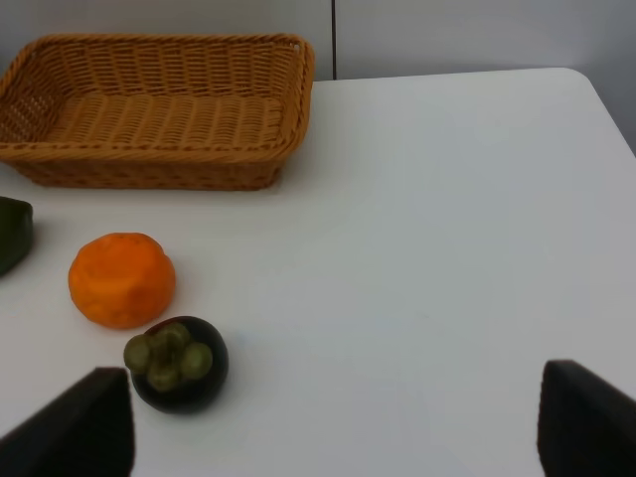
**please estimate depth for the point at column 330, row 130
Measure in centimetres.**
61.3 cm

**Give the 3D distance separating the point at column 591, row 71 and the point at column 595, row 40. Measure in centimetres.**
3.9 cm

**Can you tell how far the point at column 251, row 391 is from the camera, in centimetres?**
41.3 cm

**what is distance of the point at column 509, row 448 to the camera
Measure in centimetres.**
37.7 cm

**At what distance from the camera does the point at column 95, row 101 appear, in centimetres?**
66.7 cm

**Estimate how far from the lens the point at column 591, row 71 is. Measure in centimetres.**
69.3 cm

